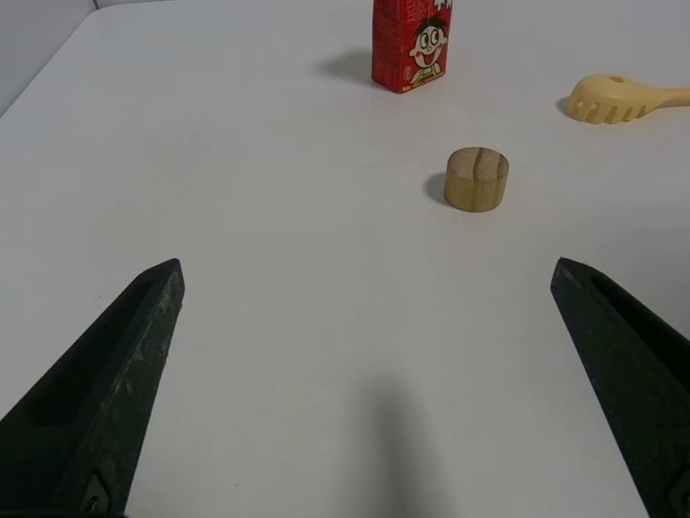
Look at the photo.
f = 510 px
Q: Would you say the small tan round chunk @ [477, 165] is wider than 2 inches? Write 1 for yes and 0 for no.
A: 0
